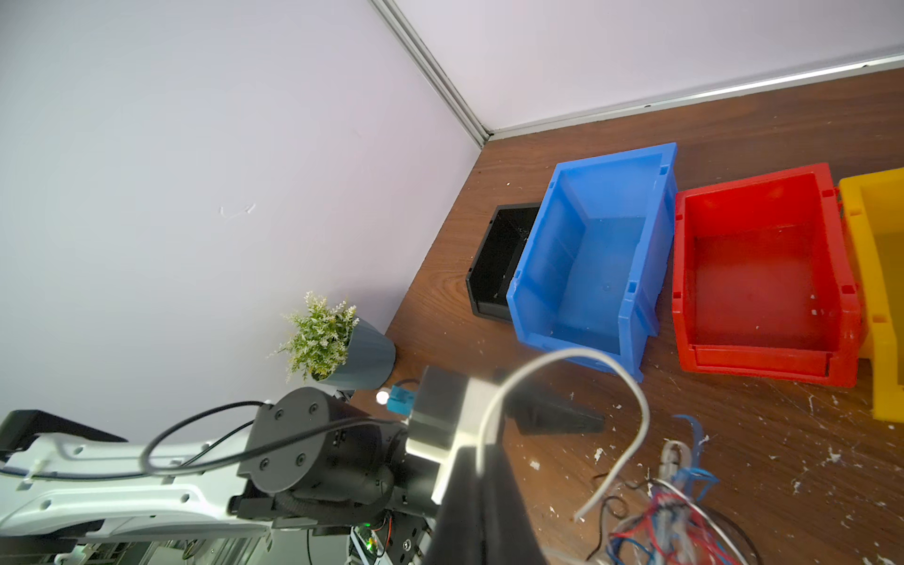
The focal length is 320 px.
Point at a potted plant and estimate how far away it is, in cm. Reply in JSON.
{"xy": [337, 348], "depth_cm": 55.4}
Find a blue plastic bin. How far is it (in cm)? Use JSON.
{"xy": [585, 287], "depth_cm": 47.7}
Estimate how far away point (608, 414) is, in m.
0.381
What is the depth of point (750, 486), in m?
0.284
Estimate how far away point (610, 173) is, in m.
0.419
